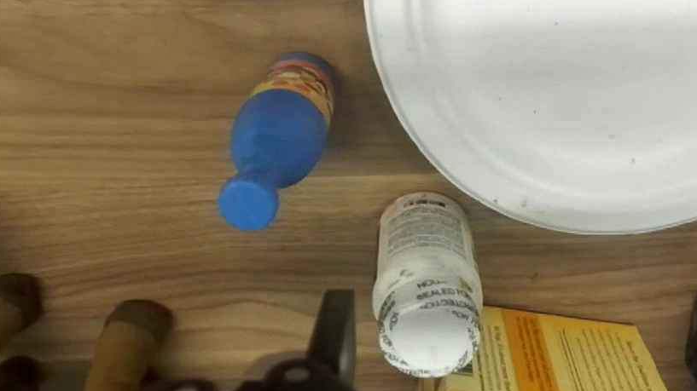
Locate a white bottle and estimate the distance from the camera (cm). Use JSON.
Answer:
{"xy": [426, 290], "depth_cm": 23.2}

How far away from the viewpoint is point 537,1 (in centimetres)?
25.6

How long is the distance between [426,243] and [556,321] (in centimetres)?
11.2

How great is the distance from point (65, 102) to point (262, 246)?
110mm

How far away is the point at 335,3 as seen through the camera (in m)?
0.265

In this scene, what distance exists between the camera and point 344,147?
0.294m

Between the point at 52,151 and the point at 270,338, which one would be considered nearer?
the point at 52,151

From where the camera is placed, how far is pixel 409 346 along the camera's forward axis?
235mm

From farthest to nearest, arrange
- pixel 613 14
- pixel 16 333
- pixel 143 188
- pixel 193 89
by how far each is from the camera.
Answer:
pixel 16 333, pixel 143 188, pixel 193 89, pixel 613 14

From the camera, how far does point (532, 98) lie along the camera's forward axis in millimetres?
274

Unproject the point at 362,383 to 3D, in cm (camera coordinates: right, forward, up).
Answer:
(0.8, 36.1, -11.0)

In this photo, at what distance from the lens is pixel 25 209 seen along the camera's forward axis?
32.3cm

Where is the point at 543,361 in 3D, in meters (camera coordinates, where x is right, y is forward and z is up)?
(0.094, 0.292, -0.080)

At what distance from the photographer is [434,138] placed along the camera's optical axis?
0.267 meters

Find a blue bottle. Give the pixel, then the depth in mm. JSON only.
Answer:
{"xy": [280, 134], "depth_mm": 207}

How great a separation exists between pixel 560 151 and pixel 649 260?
3.26 inches

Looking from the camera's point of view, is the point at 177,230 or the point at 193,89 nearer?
the point at 193,89

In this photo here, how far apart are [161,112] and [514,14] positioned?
0.161m

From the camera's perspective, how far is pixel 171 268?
0.333m
